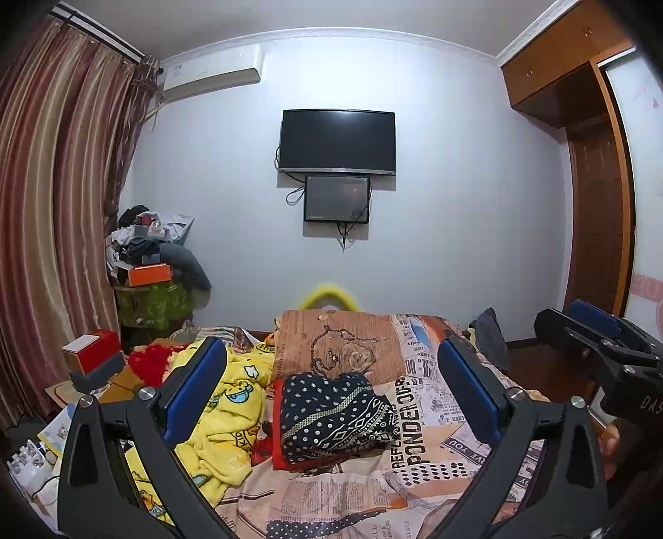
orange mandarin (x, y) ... Orange mandarin not visible.
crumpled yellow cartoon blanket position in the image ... (x=232, y=419)
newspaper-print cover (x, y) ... (x=419, y=435)
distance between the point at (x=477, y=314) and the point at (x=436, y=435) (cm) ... 153.7
